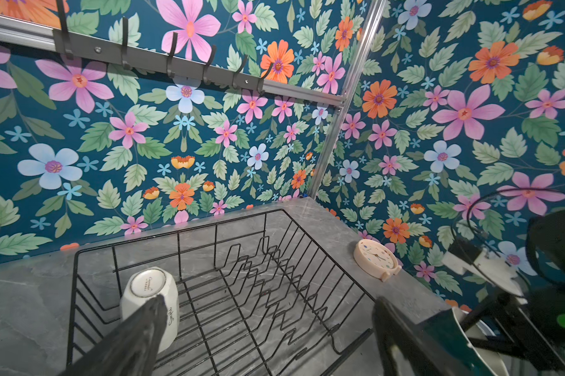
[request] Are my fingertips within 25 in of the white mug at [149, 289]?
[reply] yep
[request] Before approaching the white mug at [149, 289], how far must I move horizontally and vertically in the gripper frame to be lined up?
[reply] left: 6.7 in; down: 6.7 in
